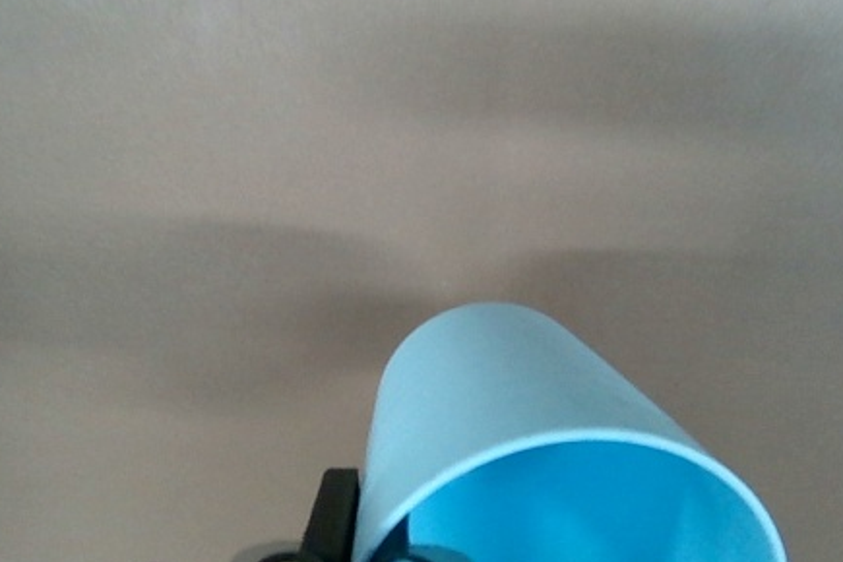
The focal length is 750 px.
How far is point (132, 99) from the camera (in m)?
0.247
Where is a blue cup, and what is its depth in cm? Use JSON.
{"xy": [506, 499], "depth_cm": 21.1}
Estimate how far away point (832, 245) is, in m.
0.260
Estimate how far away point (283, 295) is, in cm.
27.1
